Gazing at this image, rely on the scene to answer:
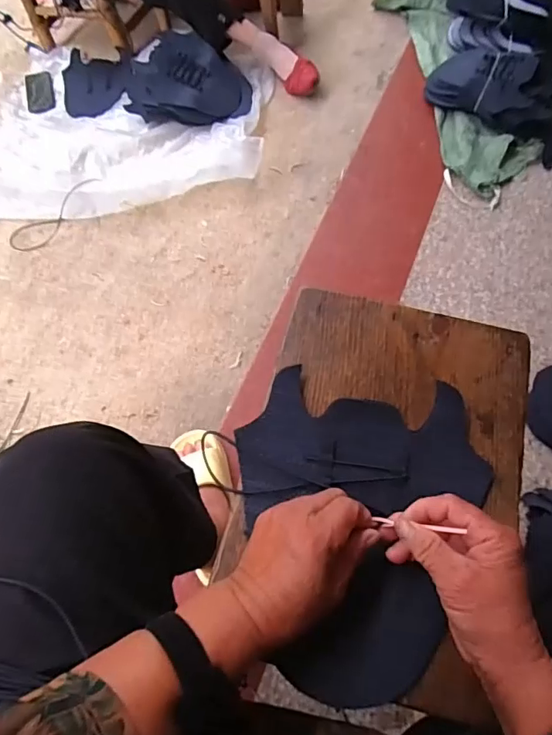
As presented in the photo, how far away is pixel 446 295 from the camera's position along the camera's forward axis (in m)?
1.00

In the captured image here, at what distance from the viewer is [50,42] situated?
1.48 meters

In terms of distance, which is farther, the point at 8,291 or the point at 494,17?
the point at 494,17

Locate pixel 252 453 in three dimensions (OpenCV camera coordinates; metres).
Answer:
(-0.021, 0.075, 0.438)

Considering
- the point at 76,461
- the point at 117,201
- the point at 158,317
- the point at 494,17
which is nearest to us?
the point at 76,461

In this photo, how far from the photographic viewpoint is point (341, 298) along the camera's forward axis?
1.669ft

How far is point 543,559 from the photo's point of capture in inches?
29.46

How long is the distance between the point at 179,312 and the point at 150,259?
16.7 cm

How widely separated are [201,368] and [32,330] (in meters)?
0.39

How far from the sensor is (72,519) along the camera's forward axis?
1.285ft

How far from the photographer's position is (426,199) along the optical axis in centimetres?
110.9

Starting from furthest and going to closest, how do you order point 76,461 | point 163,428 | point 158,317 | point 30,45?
point 30,45 → point 158,317 → point 163,428 → point 76,461

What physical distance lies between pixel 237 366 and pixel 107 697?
0.69 metres

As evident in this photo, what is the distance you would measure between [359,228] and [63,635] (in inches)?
36.01

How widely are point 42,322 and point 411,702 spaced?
3.212ft

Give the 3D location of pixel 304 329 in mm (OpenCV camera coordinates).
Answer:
(29, -38, 495)

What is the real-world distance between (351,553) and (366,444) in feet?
0.35

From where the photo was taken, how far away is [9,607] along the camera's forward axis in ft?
1.18

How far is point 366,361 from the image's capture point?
477 mm

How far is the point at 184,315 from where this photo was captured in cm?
103.2

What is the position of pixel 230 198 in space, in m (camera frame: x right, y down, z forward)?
(-0.105, -0.394, 1.166)

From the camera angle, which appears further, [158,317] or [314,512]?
[158,317]

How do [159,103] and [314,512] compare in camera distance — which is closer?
[314,512]
